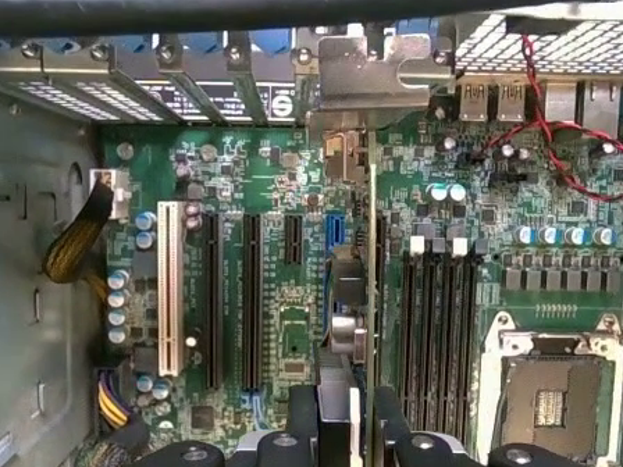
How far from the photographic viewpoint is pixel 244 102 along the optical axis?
22.0 centimetres

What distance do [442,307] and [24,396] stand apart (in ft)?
0.636

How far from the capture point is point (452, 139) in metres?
0.265

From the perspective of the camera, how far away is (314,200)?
275 mm

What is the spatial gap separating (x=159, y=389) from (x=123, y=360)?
0.024 metres

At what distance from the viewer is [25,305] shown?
0.690ft

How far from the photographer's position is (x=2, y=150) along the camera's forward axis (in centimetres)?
19.1

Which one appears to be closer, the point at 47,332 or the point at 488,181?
the point at 47,332

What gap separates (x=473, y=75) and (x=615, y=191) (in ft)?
0.342

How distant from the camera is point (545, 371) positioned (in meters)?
0.282

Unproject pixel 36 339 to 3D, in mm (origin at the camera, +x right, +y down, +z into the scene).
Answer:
(-113, 44, 219)

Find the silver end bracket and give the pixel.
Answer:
[359,71]

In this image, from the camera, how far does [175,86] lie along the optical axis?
7.40 inches

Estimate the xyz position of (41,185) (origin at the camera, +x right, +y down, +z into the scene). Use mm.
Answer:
(-111, -20, 223)

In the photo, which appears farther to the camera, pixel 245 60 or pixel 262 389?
pixel 262 389

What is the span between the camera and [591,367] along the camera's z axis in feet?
0.927

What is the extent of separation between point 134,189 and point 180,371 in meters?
0.094

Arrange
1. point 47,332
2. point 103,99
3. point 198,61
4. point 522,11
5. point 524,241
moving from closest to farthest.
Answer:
point 522,11 → point 198,61 → point 103,99 → point 47,332 → point 524,241
